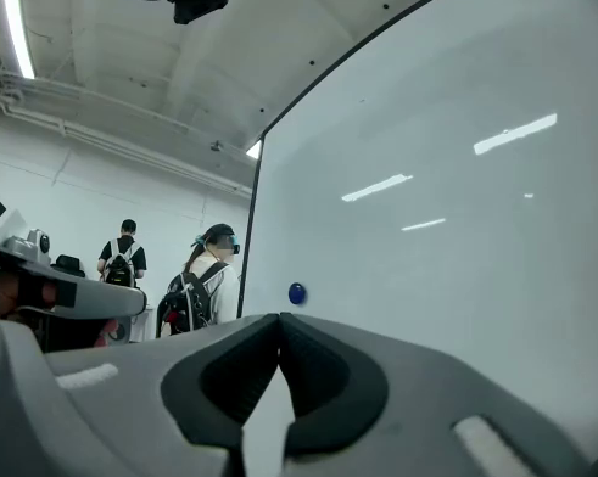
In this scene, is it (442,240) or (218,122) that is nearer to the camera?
(442,240)

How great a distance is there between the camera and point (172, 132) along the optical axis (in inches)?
89.82

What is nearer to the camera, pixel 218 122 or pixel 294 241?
pixel 294 241

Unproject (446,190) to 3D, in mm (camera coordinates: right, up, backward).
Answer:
(120, 36, -127)

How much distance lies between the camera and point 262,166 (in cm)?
40.9

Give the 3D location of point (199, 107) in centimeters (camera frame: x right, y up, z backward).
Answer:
(-157.8, 209.2, -226.2)

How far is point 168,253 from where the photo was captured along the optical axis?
2.473 metres

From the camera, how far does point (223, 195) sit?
318.9 centimetres

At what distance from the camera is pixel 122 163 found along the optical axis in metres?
1.999

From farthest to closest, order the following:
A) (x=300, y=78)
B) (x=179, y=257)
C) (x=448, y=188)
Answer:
(x=179, y=257) → (x=300, y=78) → (x=448, y=188)

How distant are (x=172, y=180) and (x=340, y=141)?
129.60 inches

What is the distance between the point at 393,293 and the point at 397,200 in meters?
0.083

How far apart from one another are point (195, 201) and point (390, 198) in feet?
10.818

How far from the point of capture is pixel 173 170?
7.449ft

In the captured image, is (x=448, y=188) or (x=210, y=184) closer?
(x=448, y=188)

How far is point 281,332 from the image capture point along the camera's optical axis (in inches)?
4.03

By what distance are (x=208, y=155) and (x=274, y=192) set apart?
3.118 metres

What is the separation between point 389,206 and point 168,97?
3360 mm

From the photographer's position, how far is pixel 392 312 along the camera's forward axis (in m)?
0.145

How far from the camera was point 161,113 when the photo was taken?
213.1 cm

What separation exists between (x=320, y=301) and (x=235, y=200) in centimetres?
347.1

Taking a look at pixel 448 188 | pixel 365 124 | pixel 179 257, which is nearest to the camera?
pixel 448 188

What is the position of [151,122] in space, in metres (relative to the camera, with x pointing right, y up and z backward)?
(-2.315, 1.814, -2.033)
